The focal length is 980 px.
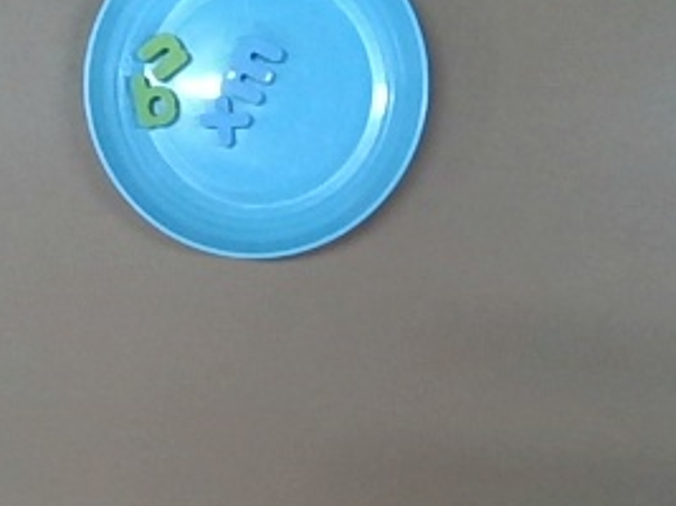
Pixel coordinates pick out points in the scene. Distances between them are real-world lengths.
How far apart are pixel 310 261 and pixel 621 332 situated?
0.195 m

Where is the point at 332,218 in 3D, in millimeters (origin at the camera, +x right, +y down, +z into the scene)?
(-4, -20, 583)

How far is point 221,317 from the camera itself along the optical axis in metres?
0.603

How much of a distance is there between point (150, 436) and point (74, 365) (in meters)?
0.065

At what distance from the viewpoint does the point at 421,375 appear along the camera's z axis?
61.2cm

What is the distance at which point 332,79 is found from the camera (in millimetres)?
590

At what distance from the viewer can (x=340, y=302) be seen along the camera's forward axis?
0.606 m

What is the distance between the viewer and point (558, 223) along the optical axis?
609 mm

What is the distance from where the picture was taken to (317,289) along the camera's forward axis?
1.984ft

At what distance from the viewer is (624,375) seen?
61.8cm

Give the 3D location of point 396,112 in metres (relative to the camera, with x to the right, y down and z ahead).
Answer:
(0.033, -0.081, 0.584)

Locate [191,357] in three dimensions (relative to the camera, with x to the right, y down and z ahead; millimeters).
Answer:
(-92, 66, 604)

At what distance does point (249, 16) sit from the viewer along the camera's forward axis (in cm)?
58.6

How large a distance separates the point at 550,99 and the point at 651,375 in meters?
0.180

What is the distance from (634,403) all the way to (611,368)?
0.027 metres

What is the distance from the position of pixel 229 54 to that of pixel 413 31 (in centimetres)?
10.9

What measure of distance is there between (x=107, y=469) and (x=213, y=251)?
6.25 inches

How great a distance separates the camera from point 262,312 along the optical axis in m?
0.604
